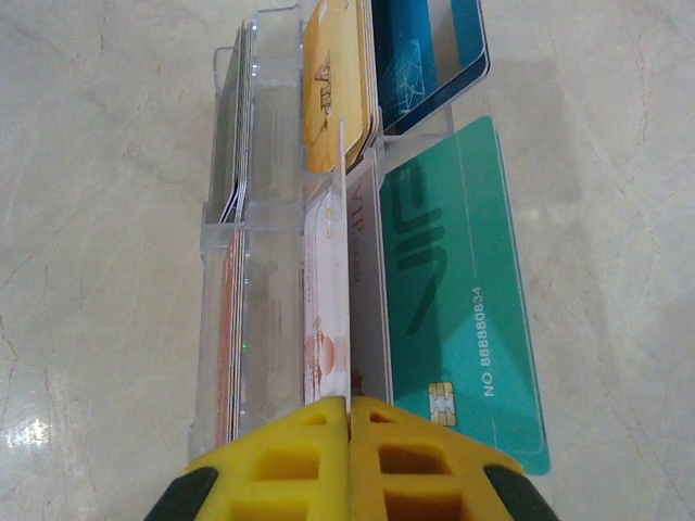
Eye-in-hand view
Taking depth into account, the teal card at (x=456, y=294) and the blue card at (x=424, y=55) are 3in apart.
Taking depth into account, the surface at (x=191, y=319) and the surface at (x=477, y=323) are 6in apart.
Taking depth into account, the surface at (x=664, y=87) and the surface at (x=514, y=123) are 4in apart.
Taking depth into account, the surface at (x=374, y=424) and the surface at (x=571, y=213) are 8in apart.
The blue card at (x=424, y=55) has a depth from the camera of 5in.
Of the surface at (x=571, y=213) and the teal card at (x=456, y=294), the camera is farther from the surface at (x=571, y=213).
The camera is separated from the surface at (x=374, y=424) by 3in.
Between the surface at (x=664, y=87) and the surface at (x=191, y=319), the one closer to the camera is the surface at (x=191, y=319).
